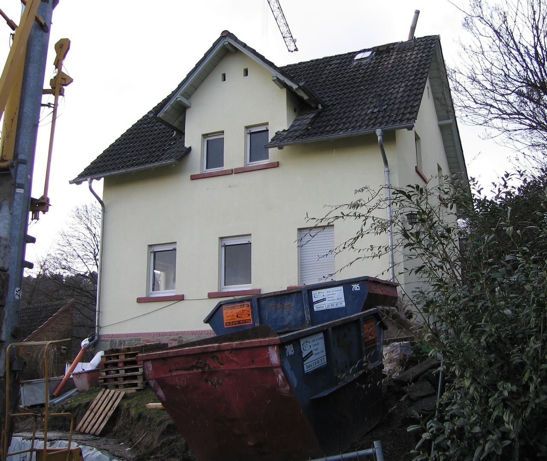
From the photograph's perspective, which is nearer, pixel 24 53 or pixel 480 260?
pixel 480 260

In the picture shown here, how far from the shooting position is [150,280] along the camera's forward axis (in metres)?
14.7

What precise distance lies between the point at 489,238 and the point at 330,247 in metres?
7.99

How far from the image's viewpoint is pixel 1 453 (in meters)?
5.43

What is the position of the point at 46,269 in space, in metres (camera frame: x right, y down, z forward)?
(-13.48, 2.35, 35.22)

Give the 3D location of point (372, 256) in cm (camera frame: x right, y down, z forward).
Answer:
(94, 25, 567)

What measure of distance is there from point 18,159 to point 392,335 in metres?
6.36

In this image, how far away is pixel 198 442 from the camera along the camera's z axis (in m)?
6.89

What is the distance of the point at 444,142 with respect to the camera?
1916cm

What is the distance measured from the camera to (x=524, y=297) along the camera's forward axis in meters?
4.57

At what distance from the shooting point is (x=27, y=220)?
6000mm

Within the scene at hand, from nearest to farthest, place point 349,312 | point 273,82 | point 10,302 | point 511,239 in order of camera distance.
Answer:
point 511,239 < point 10,302 < point 349,312 < point 273,82

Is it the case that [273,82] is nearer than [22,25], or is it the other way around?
[22,25]

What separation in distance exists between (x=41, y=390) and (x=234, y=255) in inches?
196

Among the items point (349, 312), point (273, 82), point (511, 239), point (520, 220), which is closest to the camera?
point (511, 239)

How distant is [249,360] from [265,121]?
8930 mm

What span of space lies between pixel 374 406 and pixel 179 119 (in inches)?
409

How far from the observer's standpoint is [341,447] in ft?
22.0

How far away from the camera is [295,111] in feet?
47.3

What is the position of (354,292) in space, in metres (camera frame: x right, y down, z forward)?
(1.26, 0.96, 9.16)

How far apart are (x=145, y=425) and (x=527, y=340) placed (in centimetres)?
658

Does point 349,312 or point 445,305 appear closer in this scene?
point 445,305

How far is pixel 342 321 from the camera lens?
7.18 meters
